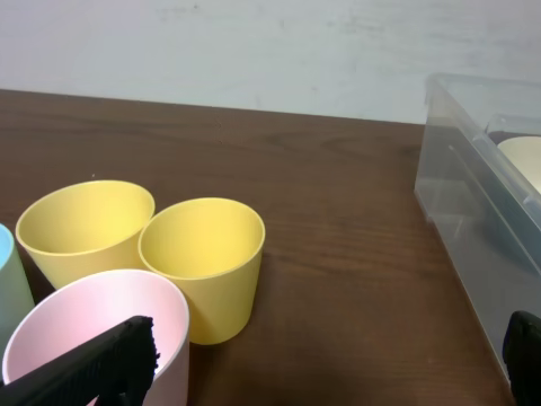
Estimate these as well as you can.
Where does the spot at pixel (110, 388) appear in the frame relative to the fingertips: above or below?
below
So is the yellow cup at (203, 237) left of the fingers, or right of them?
left
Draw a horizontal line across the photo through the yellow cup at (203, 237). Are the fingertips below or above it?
below
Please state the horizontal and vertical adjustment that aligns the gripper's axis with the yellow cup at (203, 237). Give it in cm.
left 8.9, down 7.1
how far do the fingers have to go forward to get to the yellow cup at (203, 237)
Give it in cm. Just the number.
16.4
